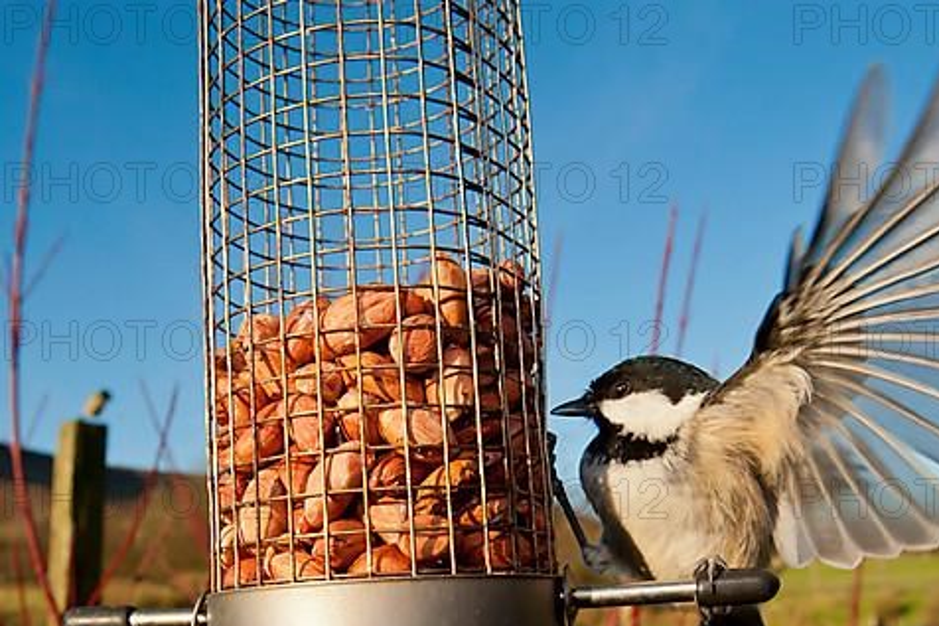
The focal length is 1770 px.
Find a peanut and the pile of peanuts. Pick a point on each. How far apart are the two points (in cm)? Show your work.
Peanut: pixel (330, 488), depth ≈ 30.0 cm
Pile of peanuts: pixel (383, 433), depth ≈ 30.4 cm
Difference across the image ≈ 1.3 cm
Depth difference = 30.4 - 30.0 = 0.4 cm
Straight-line distance = √(difference across the image² + depth difference²) = √(1.3² + 0.4²) = 1.4 cm
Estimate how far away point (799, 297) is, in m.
0.338
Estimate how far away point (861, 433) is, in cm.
34.5
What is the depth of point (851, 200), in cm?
33.0
